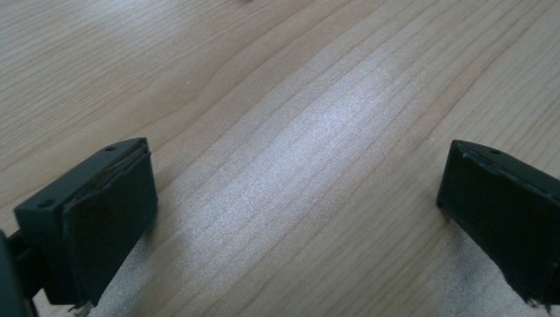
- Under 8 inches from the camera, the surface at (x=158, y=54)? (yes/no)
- yes
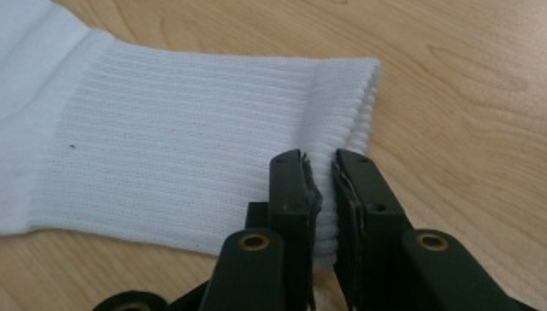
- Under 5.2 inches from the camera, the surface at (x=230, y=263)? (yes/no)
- yes
